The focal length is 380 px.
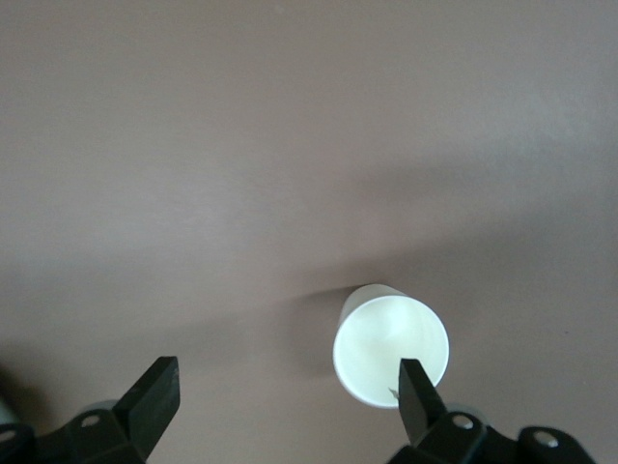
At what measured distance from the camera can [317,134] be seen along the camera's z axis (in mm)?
316

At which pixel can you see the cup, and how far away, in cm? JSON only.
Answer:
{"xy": [391, 351], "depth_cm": 31.9}

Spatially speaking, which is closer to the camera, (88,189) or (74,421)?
(74,421)

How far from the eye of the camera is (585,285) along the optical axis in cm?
32.2

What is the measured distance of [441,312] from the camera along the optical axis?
328mm

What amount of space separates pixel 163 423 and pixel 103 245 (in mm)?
240

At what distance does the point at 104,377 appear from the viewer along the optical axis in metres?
0.341

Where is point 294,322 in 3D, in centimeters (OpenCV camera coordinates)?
(-1.6, 7.6, 33.2)

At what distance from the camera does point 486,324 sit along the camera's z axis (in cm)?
32.7

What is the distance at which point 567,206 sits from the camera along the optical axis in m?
0.316

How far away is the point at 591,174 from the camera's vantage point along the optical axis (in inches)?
12.33

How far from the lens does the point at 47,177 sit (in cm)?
32.5

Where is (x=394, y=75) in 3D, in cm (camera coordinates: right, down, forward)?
(6.8, -13.3, 30.9)

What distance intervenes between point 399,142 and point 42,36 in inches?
12.33

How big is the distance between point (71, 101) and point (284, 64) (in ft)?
0.607

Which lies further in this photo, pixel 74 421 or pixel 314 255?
pixel 314 255

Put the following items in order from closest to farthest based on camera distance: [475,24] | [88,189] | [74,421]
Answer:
[74,421], [475,24], [88,189]

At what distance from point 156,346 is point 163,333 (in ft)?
0.045
